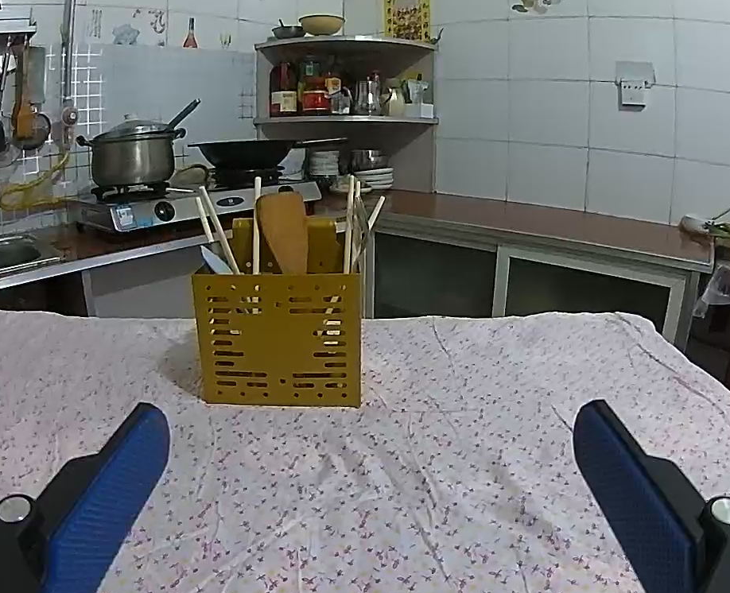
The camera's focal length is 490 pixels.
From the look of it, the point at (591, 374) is 0.50 m from the camera.
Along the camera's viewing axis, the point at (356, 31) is 2.09 m out.
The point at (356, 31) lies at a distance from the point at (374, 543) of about 2.29 m.
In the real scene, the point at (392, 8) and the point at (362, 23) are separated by 0.18 m, point to point.
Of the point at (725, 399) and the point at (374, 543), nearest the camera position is the point at (374, 543).
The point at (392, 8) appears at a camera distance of 1.93 m.
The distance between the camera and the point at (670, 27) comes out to 1.25 m.
